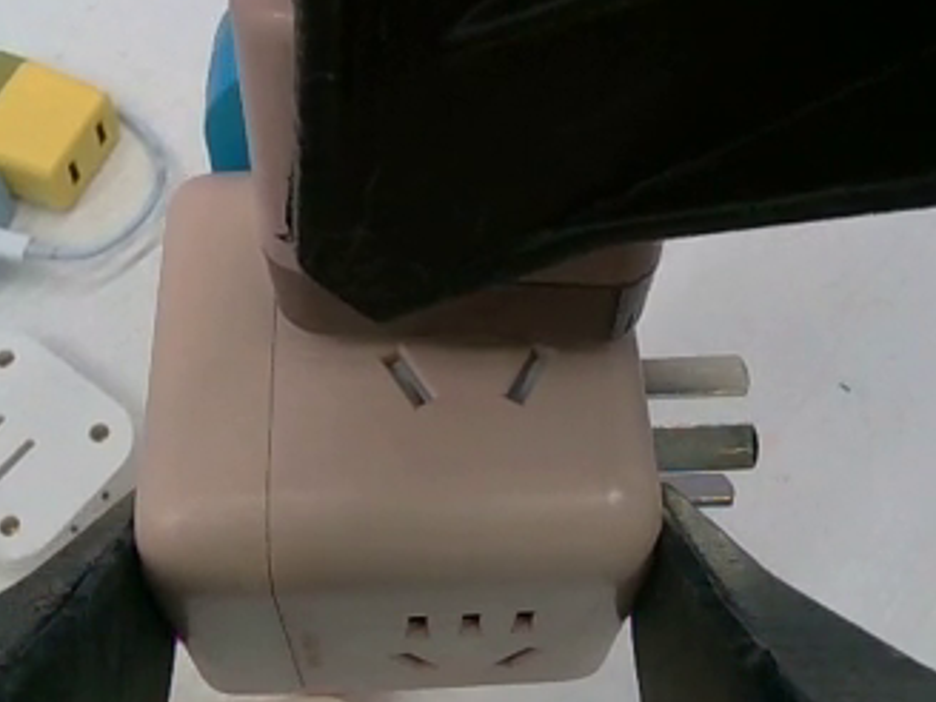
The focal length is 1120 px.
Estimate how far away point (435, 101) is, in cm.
8.3
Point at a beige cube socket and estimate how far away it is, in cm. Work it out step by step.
Pixel: (378, 512)
Edges: (146, 435), (649, 435)
Apparent size = 649 - 146 = 503 px
Physical size ≈ 5.4 cm
Distance from the camera = focal length × physical size / apparent size = 1120 × 5.4 / 503 = 12.0 cm
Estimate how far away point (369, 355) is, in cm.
12.4
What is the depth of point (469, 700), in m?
0.315
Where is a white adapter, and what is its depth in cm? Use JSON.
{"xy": [9, 455], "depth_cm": 32.3}
